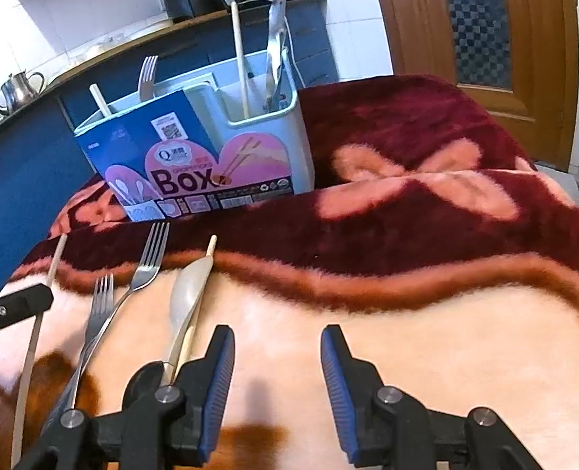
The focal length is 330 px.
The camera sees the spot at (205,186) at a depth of 9.9 inches.
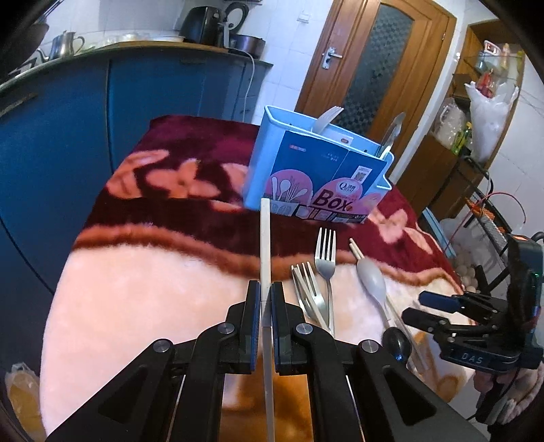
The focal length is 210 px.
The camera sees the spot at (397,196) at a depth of 16.3 inches.
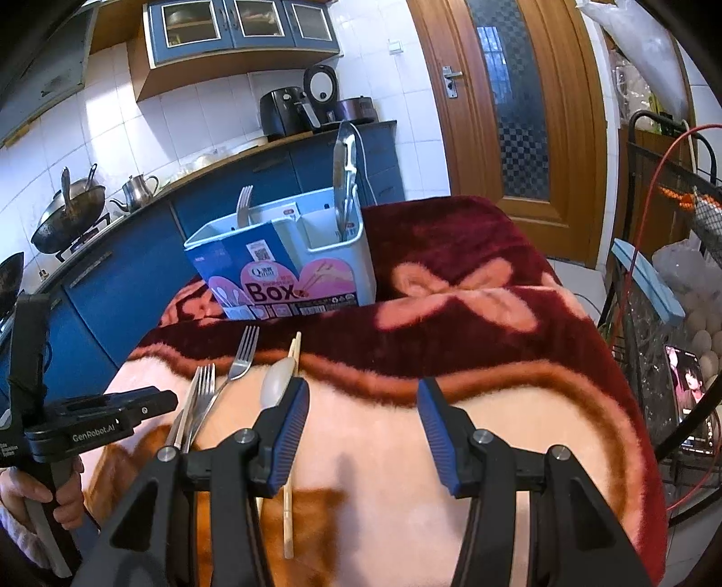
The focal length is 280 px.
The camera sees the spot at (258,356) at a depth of 9.7 inches.
